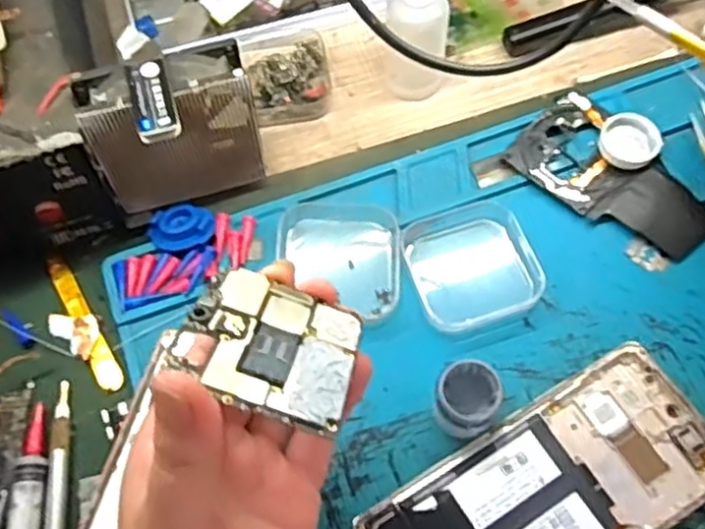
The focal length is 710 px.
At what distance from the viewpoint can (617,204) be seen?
15.14 inches

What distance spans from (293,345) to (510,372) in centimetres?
15.0

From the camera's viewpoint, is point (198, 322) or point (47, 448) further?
point (47, 448)

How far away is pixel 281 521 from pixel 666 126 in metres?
0.306

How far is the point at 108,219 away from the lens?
0.373 m

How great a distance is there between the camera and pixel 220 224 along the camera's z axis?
1.246ft

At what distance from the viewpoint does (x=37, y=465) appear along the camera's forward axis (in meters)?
0.328

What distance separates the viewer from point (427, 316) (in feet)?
1.176

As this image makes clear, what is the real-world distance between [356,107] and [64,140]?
0.589 ft

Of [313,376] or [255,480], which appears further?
[255,480]

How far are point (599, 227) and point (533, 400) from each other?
10.5 cm

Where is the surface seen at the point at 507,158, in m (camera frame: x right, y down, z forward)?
(0.087, -0.059, 0.399)

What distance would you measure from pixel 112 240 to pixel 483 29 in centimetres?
26.1

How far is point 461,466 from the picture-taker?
32.4 cm

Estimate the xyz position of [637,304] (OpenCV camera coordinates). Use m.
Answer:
(0.146, 0.020, 0.364)

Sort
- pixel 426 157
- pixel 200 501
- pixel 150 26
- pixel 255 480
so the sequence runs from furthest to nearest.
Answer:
1. pixel 150 26
2. pixel 426 157
3. pixel 255 480
4. pixel 200 501

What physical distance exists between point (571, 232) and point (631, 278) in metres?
0.039

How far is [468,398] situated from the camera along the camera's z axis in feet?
1.112

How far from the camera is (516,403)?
0.344 meters

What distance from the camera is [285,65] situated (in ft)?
1.378

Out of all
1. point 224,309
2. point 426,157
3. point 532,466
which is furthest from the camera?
point 426,157

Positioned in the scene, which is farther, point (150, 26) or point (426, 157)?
point (150, 26)

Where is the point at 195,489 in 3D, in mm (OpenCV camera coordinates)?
(-48, 68, 215)
